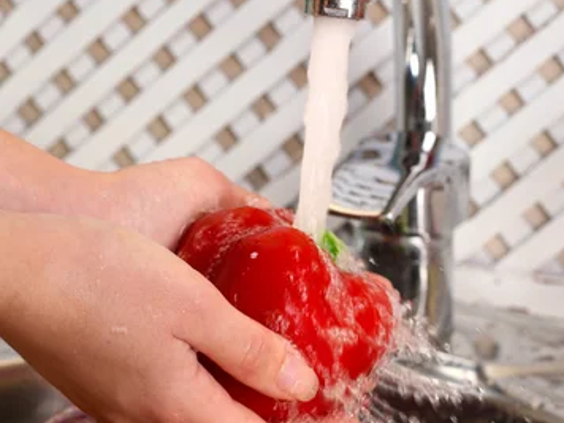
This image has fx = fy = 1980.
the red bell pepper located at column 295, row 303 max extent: 4.0 in.
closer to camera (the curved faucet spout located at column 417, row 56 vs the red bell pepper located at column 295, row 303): The red bell pepper.
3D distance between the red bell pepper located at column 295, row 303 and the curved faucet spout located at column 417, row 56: 12.1 in.
